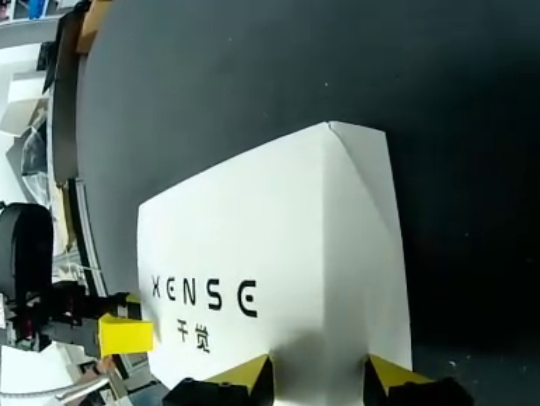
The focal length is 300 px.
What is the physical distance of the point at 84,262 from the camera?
1137mm

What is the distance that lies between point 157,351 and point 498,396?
0.230 m

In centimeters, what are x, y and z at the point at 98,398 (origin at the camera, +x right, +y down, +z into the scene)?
(-190.9, 190.5, 221.2)

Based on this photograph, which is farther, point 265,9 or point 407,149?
point 265,9

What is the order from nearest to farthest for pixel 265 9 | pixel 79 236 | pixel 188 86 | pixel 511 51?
pixel 511 51 < pixel 265 9 < pixel 188 86 < pixel 79 236

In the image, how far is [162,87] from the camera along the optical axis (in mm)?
274

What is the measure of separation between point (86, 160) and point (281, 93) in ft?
2.116

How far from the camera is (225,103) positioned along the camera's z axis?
20.2cm

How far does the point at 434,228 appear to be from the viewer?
112 millimetres

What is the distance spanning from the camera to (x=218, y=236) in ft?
0.451

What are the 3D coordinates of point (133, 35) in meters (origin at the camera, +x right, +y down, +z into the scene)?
(-0.200, -0.242, 0.341)

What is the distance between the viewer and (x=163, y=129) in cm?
27.6

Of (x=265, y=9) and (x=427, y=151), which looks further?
(x=265, y=9)

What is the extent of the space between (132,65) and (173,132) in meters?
0.179

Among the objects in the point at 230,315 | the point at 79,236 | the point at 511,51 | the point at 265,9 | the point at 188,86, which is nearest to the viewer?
the point at 511,51

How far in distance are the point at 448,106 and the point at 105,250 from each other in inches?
24.91

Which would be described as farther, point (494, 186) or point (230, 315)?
point (230, 315)

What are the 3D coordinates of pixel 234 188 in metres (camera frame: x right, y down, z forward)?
(-0.016, -0.006, 0.130)

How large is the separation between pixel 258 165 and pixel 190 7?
8.64 inches

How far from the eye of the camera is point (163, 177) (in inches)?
11.23

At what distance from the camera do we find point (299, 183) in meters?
0.105

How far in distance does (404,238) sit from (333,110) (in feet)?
0.236

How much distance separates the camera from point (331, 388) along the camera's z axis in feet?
0.308
